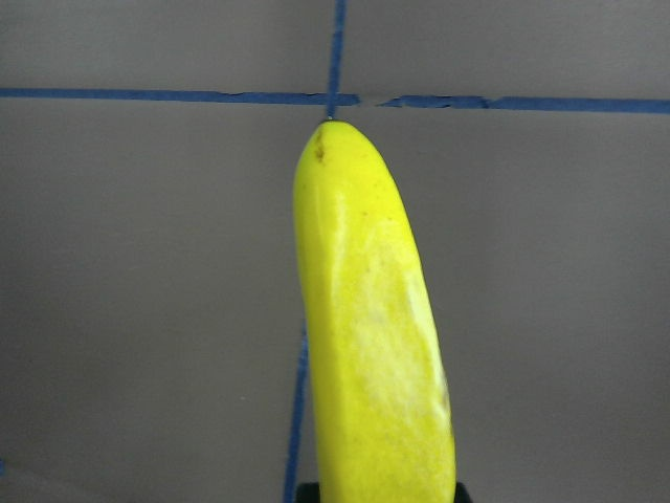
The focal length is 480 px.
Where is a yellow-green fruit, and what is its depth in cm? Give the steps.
Position in the image: (382, 414)
Opposite edges: (307, 319), (430, 307)
Span in pixels = √((430 - 307)² + (319 - 307)²) = 124 px
True span ≈ 3.6 cm
Depth = focal length · true span / span in pixels = 480 · 3.6 / 124 = 13.9 cm
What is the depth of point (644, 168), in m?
0.347
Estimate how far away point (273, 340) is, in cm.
42.7
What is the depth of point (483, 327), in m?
0.376
